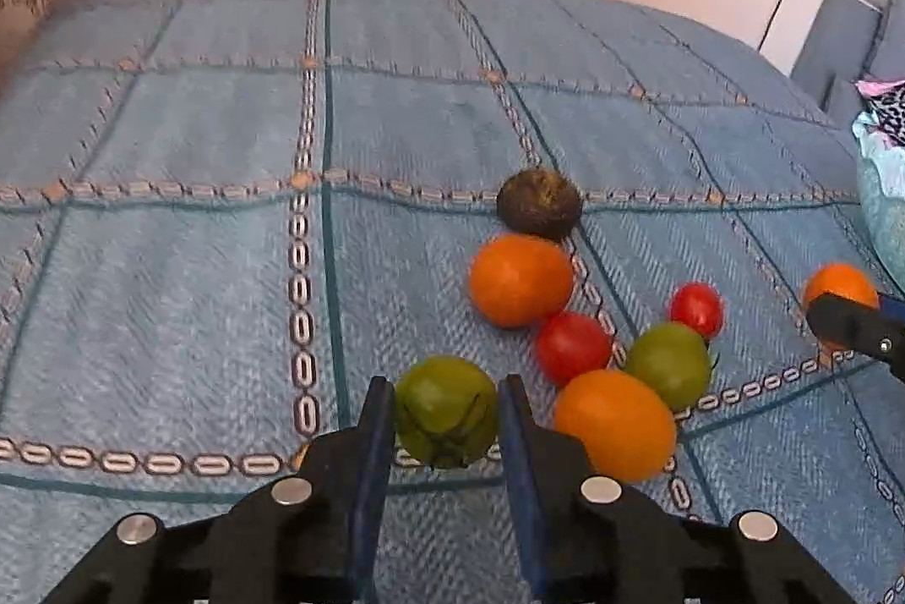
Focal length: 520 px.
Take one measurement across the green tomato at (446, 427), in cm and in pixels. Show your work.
Real span ≈ 2.8 cm
Edge pixels: (446, 355), (446, 469)
Apparent span = 469 - 355 = 114 px
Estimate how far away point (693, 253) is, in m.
0.261
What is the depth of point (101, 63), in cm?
27.8
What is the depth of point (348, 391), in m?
0.167
